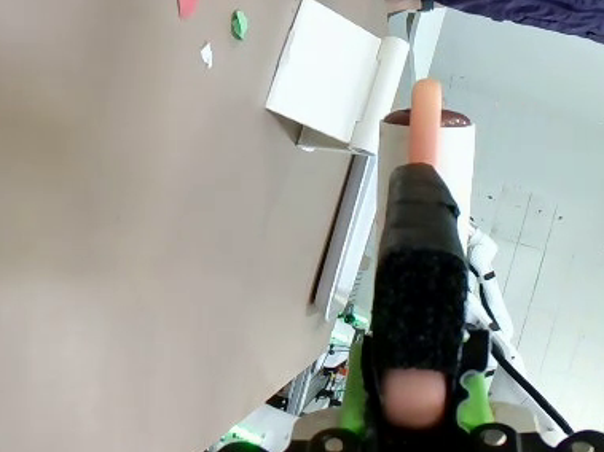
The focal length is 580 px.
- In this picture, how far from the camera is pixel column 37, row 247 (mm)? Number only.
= 235
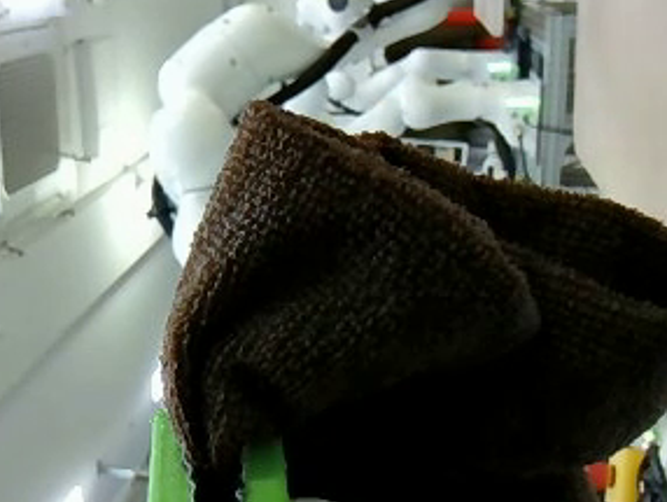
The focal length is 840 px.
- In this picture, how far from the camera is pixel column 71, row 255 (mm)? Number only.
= 3597
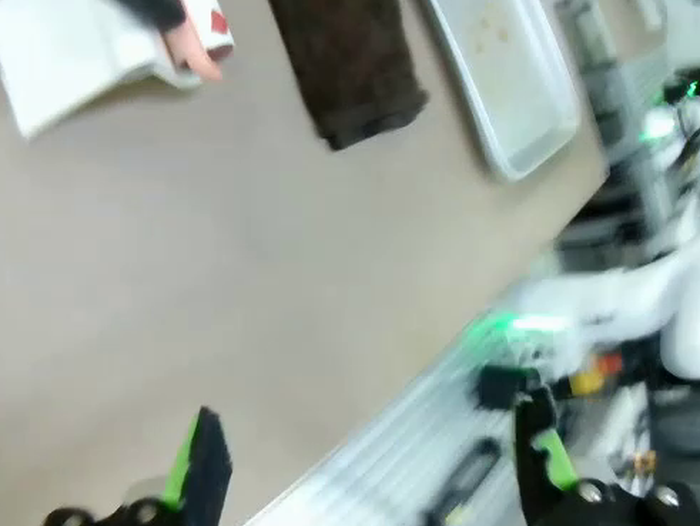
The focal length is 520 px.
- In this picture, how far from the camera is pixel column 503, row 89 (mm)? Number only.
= 671
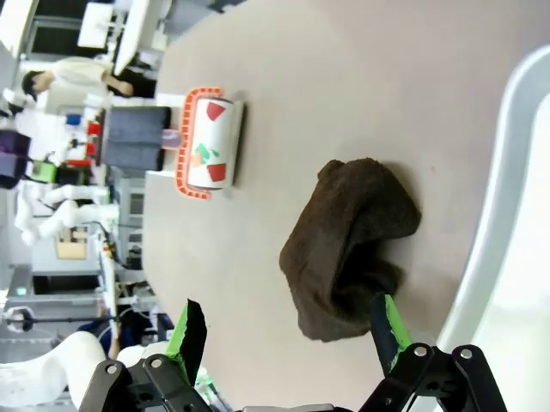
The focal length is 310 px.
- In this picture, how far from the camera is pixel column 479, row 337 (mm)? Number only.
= 151
